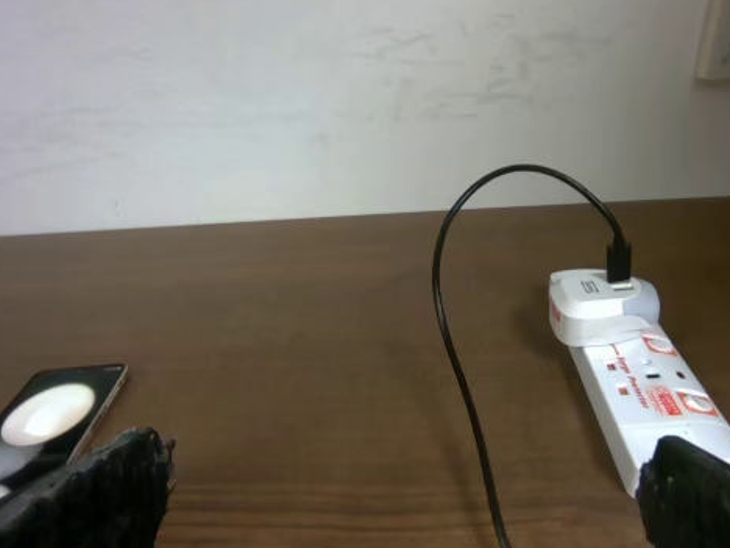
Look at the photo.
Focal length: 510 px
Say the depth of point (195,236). 621 mm
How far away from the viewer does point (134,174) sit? 624 mm
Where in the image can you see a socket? (649,389)
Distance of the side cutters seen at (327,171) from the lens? I can't see the side cutters here.
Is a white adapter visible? Yes
